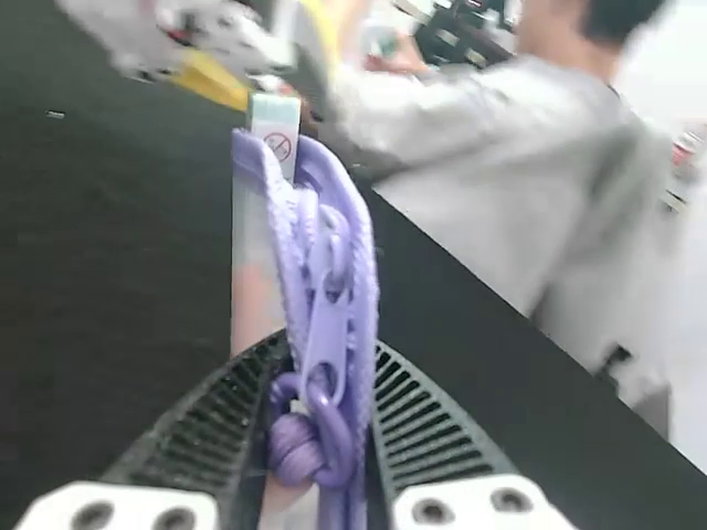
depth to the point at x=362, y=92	22.6 inches.
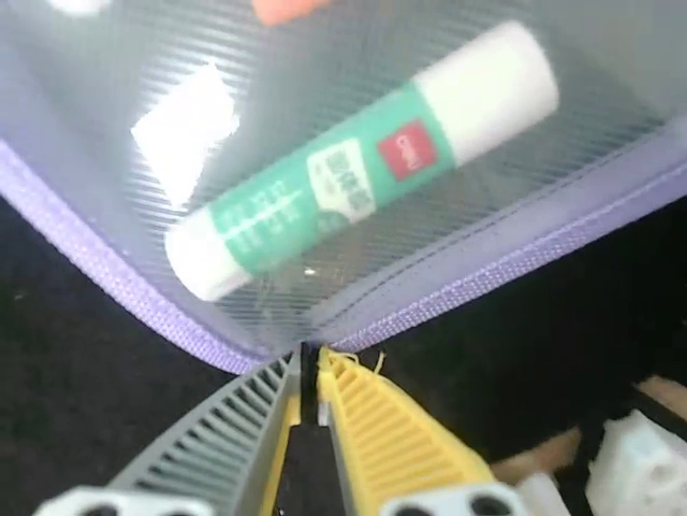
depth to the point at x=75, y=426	6.7 inches.
